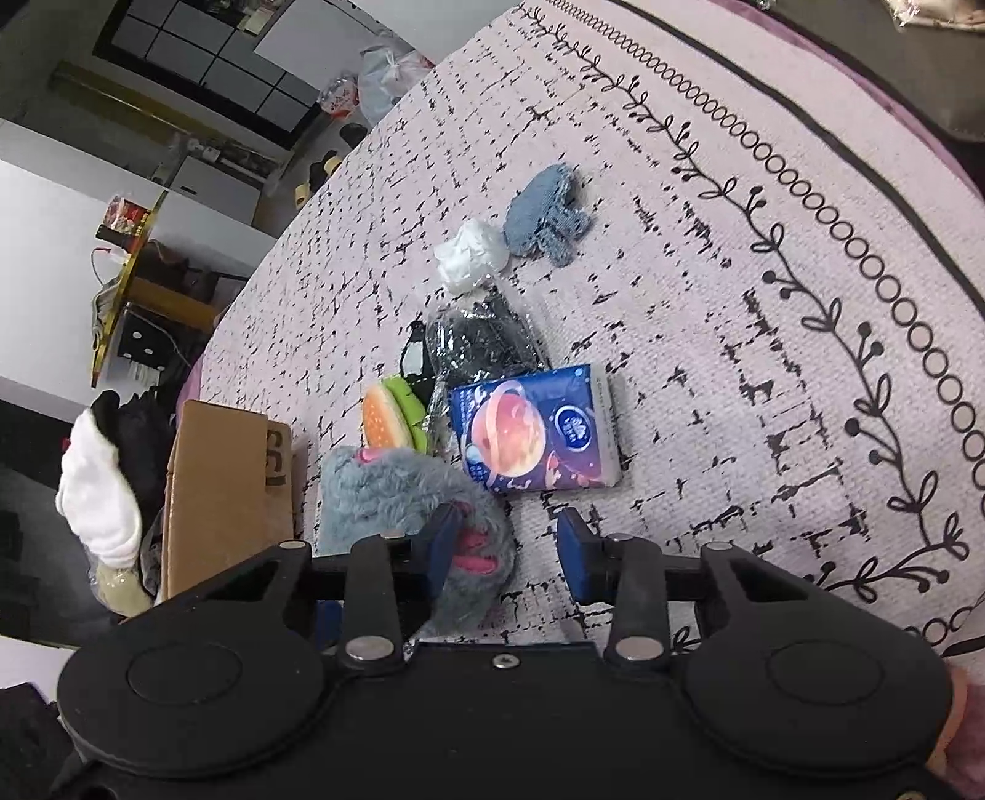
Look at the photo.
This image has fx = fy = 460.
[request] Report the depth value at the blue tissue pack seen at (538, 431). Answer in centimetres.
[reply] 19.1cm from the camera.
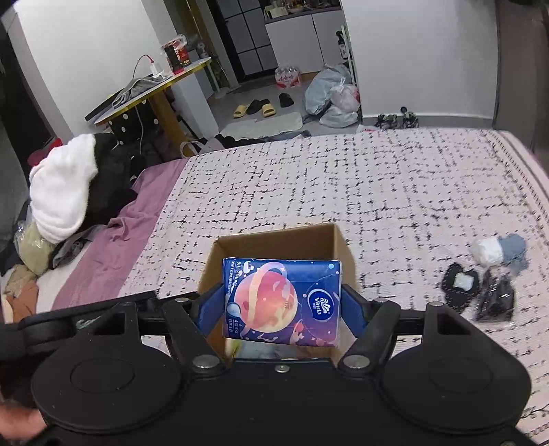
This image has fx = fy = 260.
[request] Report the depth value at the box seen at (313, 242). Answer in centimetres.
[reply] 27.6cm from the camera.
